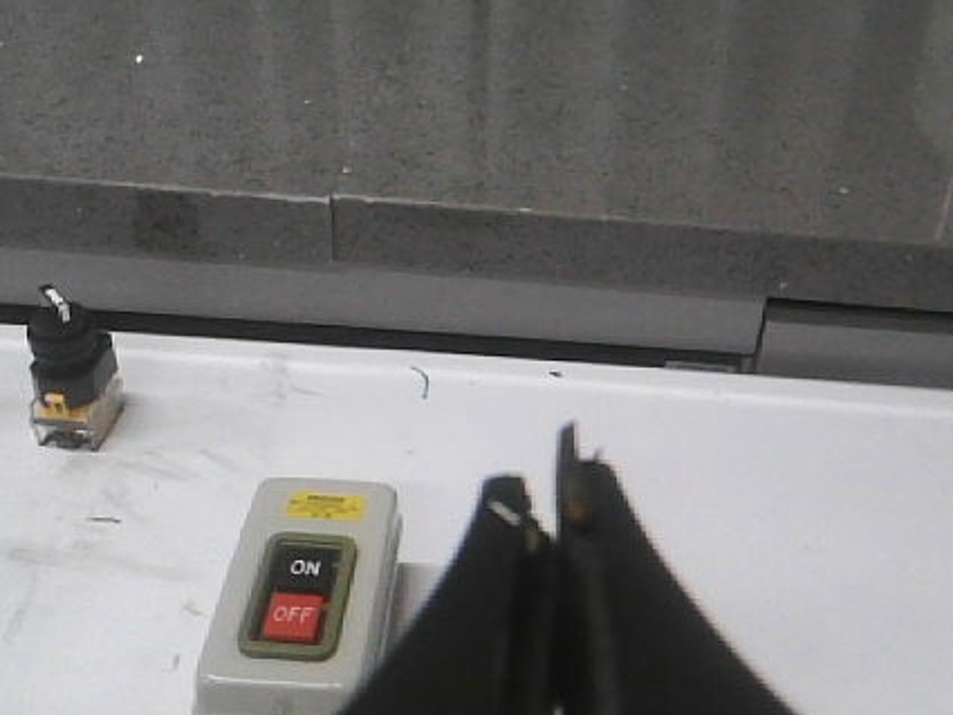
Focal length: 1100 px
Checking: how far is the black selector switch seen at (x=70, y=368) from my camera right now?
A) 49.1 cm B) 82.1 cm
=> A
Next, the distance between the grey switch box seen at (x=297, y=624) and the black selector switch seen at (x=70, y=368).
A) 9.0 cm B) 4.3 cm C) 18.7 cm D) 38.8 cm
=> C
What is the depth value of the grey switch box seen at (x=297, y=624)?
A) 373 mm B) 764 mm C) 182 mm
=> A
